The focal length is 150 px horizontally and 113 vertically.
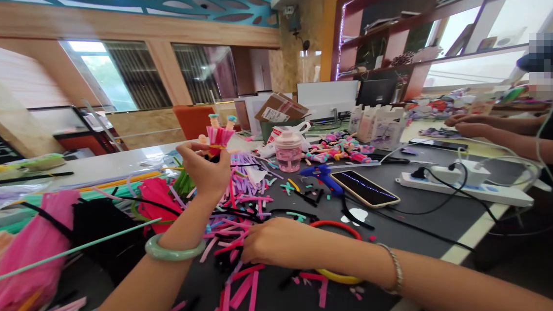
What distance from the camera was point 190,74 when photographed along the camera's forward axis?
2.26 metres

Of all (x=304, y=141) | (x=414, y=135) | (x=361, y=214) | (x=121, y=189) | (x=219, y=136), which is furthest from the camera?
(x=414, y=135)

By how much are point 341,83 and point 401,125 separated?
81.9 centimetres

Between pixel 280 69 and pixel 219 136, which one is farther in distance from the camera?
pixel 280 69

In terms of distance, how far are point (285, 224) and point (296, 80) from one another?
3.19 m

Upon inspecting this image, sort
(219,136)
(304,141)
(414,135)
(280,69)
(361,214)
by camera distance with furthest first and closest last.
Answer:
(280,69) → (414,135) → (304,141) → (361,214) → (219,136)

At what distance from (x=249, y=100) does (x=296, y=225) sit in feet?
3.13

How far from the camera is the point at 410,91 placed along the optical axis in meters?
1.62

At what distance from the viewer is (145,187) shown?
42.3cm

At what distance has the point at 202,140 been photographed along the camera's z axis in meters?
0.30

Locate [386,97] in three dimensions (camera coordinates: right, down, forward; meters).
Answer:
(1.150, -0.817, 1.657)

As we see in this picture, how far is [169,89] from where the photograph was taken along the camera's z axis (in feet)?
7.12

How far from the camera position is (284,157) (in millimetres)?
501

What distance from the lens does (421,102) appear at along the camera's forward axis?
1364mm

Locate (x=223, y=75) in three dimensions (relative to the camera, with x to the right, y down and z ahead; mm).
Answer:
(-1546, -3126, 4224)

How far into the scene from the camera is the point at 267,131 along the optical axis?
0.82m

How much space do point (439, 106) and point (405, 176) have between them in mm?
1533

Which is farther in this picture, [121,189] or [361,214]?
[121,189]

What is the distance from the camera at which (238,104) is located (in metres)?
1.14

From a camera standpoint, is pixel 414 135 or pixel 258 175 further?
pixel 414 135

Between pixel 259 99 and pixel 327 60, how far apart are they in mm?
1904

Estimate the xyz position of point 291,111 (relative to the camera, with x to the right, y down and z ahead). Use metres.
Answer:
(0.071, -0.284, 0.740)

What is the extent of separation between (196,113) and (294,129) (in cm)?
91.4
